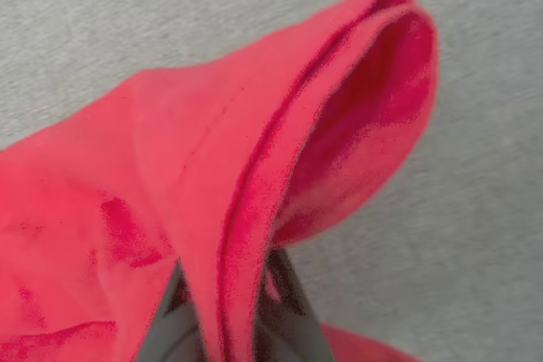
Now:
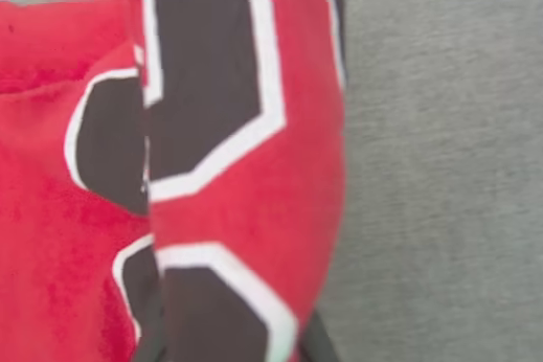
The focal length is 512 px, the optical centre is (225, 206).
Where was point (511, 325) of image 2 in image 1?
[474, 178]
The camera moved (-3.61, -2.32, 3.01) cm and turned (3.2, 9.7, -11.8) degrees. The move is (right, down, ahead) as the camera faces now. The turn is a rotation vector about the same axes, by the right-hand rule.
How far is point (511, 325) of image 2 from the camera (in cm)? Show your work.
Match in image 1: (474, 178)
Lens distortion: small
Corrected for the turn = (474, 178) rotated by (-3.2, -9.7, 11.8) degrees = (372, 247)
Shift in x = 372 - 511 = -139 px
Pixels from centre = 372 - 225 = 147 px
Depth = (focal length * move right - pixels from centre * move ahead) / shift = (512 * (-3.61) - 147 * 3.01) / (-139) = (-1848.32 - 442.47) / (-139) = -2290.79 / (-139) = 16.5 cm
